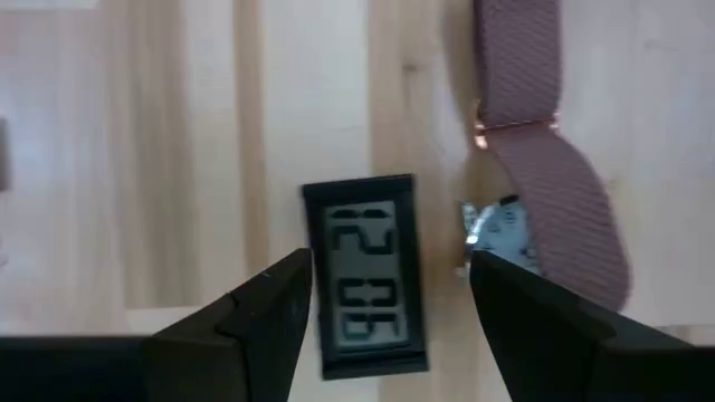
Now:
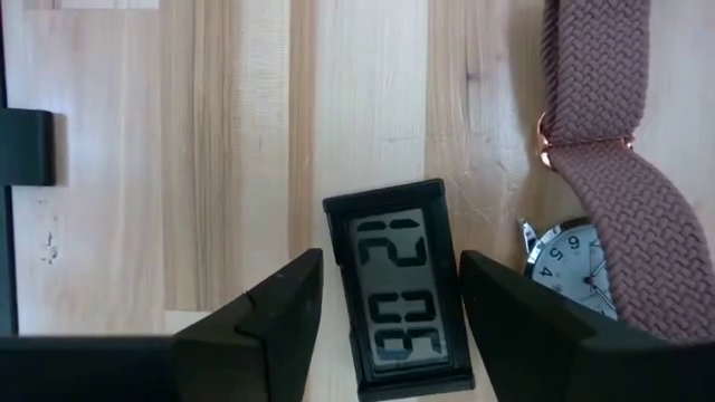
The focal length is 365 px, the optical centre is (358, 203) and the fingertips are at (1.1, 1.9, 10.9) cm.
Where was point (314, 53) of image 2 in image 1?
[259, 51]
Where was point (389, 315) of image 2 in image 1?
[355, 299]
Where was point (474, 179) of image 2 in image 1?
[417, 162]
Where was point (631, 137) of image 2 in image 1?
[553, 119]
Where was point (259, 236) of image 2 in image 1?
[216, 227]
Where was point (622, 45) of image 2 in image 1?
[540, 36]
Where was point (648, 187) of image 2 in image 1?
[568, 164]
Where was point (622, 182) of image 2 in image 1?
[548, 161]
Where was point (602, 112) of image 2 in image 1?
[527, 97]
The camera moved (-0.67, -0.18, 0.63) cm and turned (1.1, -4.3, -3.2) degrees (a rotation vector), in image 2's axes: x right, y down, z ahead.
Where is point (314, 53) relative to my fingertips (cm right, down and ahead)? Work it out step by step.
In image 1: (259, 51)
Lens distortion: small
With the camera's turn undone = (259, 51) rotated by (-1.1, 4.3, 3.2) degrees = (297, 57)
Shift in x = 297 - 314 = -17 px
Pixels from centre = 297 - 358 = -61 px
Depth = (focal length · move right - pixels from centre · move ahead) / shift = (365 · (-0.67) - (-61) · 0.63) / (-17) = (-244.55 - (-38.43)) / (-17) = -206.12 / (-17) = 12.1 cm
Right of the camera = (x - centre x) · depth / focal length = (314 - 358) · 12.1 / 365 = -1.5 cm
Down from the camera = (y - centre y) · depth / focal length = (53 - 203) · 12.1 / 365 = -5.0 cm
From the fingertips = (right, down, depth) - fingertips = (-1.5, -5.0, 12.1) - (1.1, 1.9, 10.9) = (-2.6, -6.9, 1.2) cm
Would the fingertips close on that exact spot? no
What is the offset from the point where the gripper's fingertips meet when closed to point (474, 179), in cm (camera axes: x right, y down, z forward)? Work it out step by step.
In image 1: (417, 162)
Lens distortion: small
With the camera's turn undone = (417, 162) rotated by (-1.1, 4.3, 3.2) degrees = (447, 173)
Shift in x = 447 - 474 = -27 px
Pixels from centre = 447 - 358 = 89 px
Depth = (focal length · move right - pixels from centre · move ahead) / shift = (365 · (-0.67) - 89 · 0.63) / (-27) = (-244.55 - 56.07) / (-27) = -300.62 / (-27) = 11.1 cm
Right of the camera = (x - centre x) · depth / focal length = (474 - 358) · 11.1 / 365 = 3.5 cm
Down from the camera = (y - centre y) · depth / focal length = (179 - 203) · 11.1 / 365 = -0.7 cm
From the fingertips = (right, down, depth) - fingertips = (3.5, -0.7, 11.1) - (1.1, 1.9, 10.9) = (2.4, -2.6, 0.2) cm
Would the fingertips close on that exact spot? no
